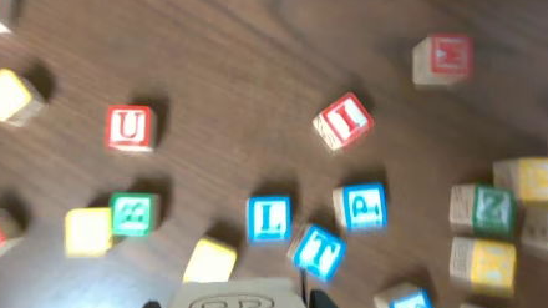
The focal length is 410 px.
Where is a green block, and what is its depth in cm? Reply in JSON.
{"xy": [135, 206], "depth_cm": 29.4}
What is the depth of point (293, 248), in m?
0.309
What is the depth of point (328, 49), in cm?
32.7
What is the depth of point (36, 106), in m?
0.315
